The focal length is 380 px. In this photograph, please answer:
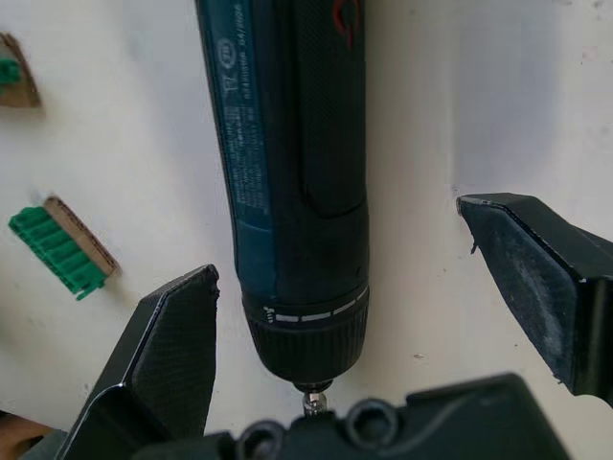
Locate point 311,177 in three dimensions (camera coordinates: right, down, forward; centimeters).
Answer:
(0.1, -1.1, 8.8)

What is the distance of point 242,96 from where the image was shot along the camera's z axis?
0.08 meters

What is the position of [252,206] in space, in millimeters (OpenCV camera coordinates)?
(-13, -5, 92)

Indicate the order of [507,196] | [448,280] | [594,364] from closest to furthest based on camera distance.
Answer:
[594,364] → [507,196] → [448,280]

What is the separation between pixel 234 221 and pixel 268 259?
1.4 centimetres

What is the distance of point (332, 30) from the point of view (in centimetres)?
7.7

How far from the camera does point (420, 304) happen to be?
12.8 cm

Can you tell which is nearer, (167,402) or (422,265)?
(167,402)

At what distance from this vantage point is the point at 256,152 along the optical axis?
3.36 inches

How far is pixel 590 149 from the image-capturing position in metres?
0.10

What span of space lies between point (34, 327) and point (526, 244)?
0.26 meters

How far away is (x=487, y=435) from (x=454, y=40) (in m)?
0.09

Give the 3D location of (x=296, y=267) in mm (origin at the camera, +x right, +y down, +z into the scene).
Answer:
(-3, 11, 98)

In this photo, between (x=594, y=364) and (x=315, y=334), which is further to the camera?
(x=315, y=334)

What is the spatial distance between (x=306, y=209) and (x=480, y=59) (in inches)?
2.29

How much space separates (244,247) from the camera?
9.8cm

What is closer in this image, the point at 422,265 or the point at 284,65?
the point at 284,65

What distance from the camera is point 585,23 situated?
3.31 inches

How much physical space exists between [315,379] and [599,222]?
0.09 m

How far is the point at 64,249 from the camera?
0.17 metres

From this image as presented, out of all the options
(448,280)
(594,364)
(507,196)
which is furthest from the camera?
(448,280)

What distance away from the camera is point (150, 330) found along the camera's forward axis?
7.3 cm

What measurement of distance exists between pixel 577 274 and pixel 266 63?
0.07m
